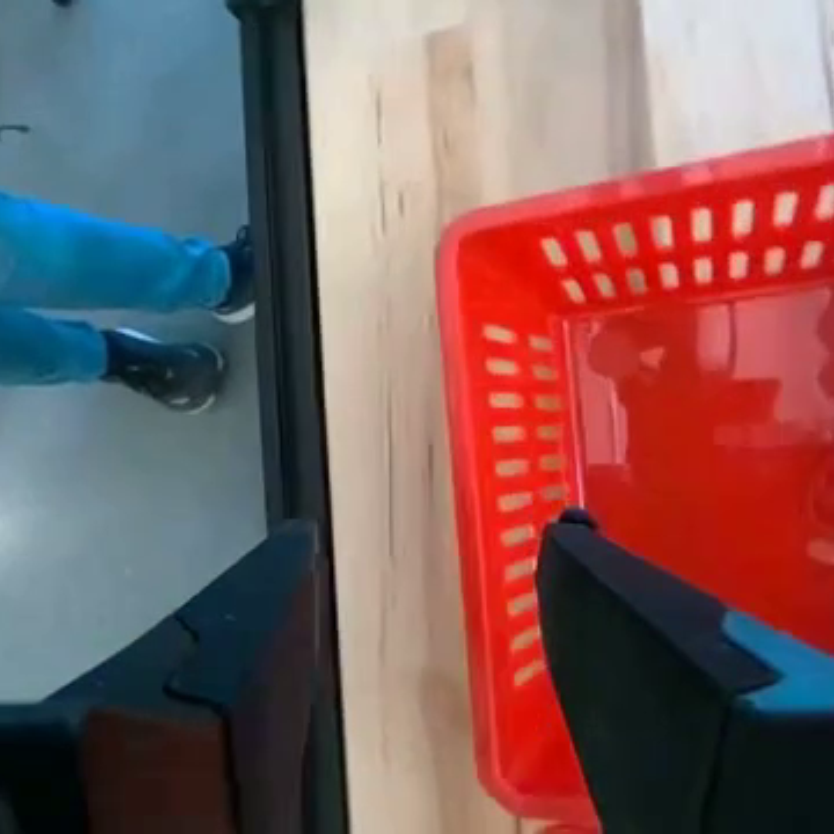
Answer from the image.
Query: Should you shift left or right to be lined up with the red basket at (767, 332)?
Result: right
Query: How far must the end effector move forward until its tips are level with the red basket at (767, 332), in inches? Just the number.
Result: 2.9
